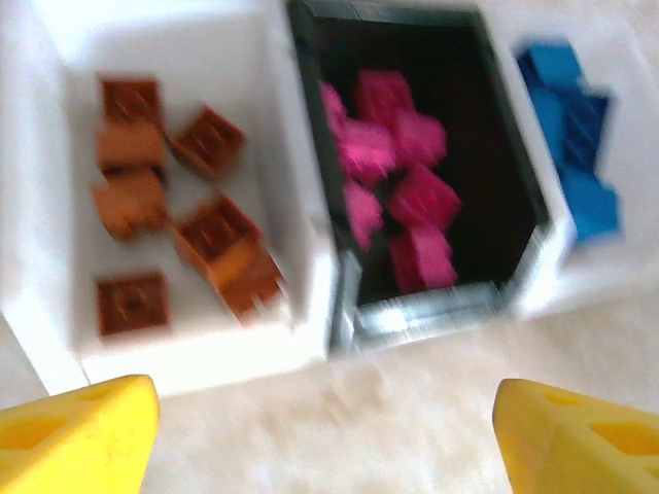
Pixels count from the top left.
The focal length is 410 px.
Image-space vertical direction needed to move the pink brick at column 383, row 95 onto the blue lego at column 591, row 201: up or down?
down
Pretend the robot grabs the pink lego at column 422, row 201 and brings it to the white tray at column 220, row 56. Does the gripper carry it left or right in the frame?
left
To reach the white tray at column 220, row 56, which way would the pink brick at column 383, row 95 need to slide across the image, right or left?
left
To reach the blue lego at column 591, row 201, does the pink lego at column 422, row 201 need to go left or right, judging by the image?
right
